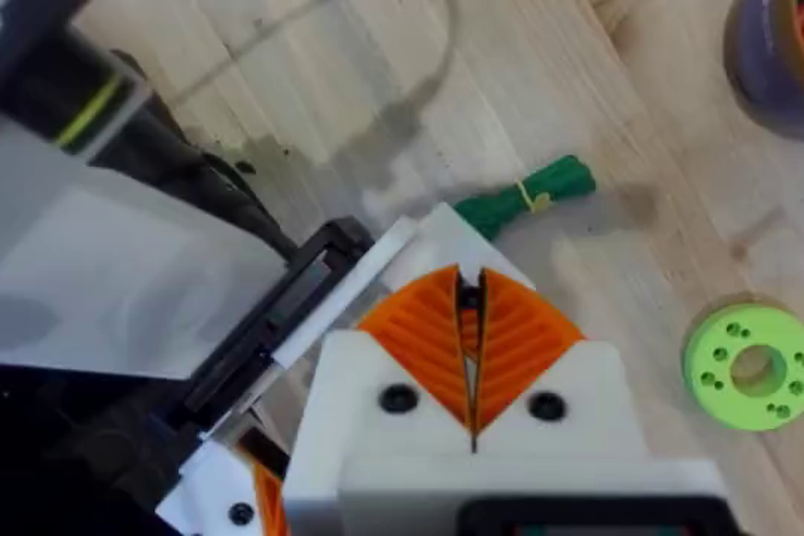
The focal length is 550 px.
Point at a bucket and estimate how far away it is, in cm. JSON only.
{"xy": [788, 96], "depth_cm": 31.0}
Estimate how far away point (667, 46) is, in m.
0.368
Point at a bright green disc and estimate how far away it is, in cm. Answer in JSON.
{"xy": [755, 402], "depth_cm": 37.7}
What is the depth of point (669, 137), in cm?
37.5
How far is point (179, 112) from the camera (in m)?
0.385
